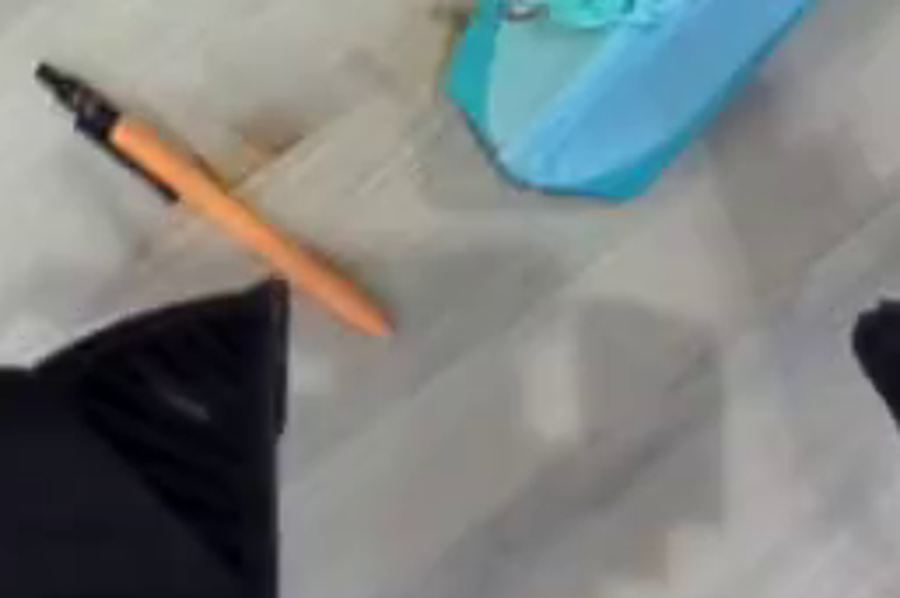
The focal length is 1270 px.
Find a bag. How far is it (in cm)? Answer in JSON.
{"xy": [614, 47], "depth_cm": 34.7}
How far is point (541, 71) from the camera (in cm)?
37.6
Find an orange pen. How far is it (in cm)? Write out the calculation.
Location: (131, 141)
Opposite edges: (37, 70), (387, 333)
Apparent span = √((387 − 37)² + (333 − 70)²) = 438 px
Actual span ≈ 14.5 cm
Distance from the camera = focal length × actual span ÷ apparent span = 1270 × 14.5 ÷ 438 = 42.0 cm
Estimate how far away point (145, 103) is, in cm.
42.9
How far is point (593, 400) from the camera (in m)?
0.422
